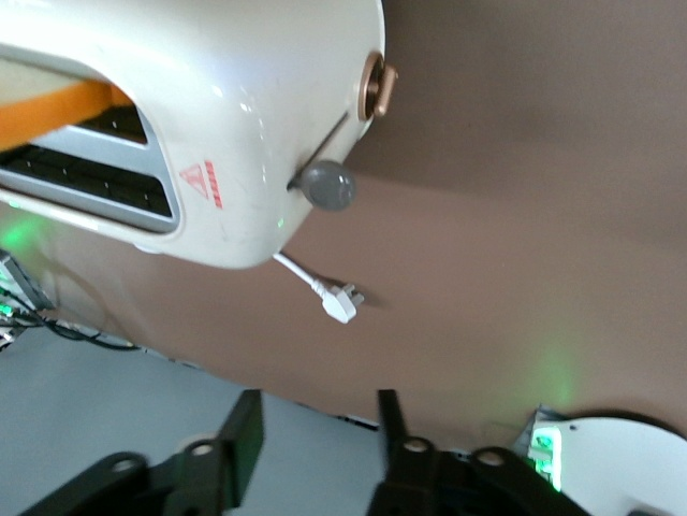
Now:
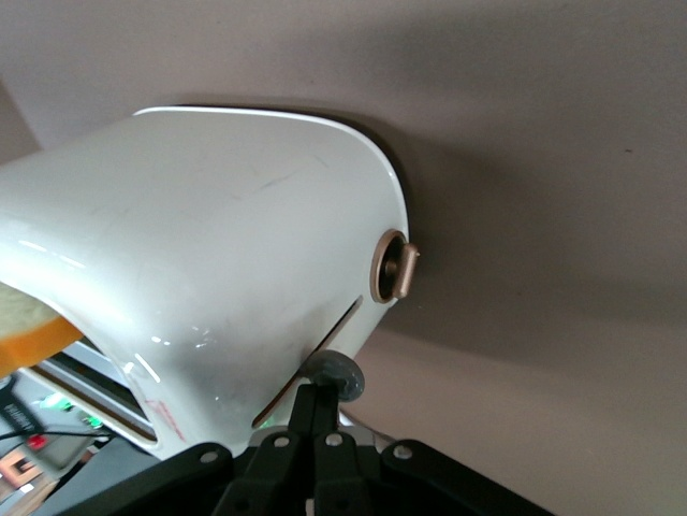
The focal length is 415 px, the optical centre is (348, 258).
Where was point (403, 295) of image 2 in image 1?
[381, 113]
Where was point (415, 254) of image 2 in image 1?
[395, 75]
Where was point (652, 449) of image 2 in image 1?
[545, 256]
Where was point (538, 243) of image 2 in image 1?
[492, 75]
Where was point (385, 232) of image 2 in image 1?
[371, 51]
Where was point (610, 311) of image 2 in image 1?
[537, 137]
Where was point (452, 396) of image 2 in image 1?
[396, 230]
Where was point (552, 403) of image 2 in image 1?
[479, 227]
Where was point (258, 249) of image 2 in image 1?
[291, 27]
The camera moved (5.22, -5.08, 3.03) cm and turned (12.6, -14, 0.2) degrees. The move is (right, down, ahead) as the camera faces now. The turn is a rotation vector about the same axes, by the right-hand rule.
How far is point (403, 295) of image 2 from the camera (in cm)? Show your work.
In image 1: (381, 113)
Lens distortion: small
Without the rotation = (381, 113) rotated by (-12.6, 14, -0.2) degrees = (483, 205)
Parallax in y = 205 - 295 = -90 px
Pixels from centre = 205 - 258 = -53 px
Depth = (focal length * move down - pixels from centre * move ahead) / parallax = (415 * (-5.08) - (-53) * 3.03) / (-90) = (-2108.2 - (-160.59)) / (-90) = -1947.61 / (-90) = 21.6 cm
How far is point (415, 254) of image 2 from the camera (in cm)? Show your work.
In image 1: (395, 75)
Lens distortion: small
Without the rotation = (395, 75) rotated by (-12.6, 14, -0.2) degrees = (495, 169)
Parallax in y = 169 - 254 = -85 px
Pixels from centre = 169 - 258 = -89 px
Depth = (focal length * move down - pixels from centre * move ahead) / parallax = (415 * (-5.08) - (-89) * 3.03) / (-85) = (-2108.2 - (-269.67)) / (-85) = -1838.53 / (-85) = 21.6 cm
